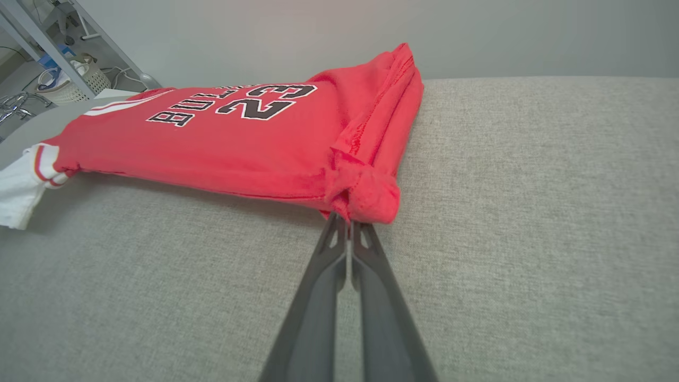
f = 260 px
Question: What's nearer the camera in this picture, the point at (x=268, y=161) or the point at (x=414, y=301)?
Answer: The nearer one is the point at (x=414, y=301).

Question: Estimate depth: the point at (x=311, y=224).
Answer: 16.5cm or so.

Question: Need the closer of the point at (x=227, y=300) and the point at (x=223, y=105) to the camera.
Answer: That's the point at (x=227, y=300).

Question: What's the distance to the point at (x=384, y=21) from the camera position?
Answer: Its depth is about 37.9cm.

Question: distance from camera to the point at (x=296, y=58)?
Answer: Close to 47.5cm.

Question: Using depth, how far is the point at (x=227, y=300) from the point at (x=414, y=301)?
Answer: My estimate is 10.5cm.

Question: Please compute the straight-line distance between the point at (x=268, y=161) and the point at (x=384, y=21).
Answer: Approximately 32.9cm.

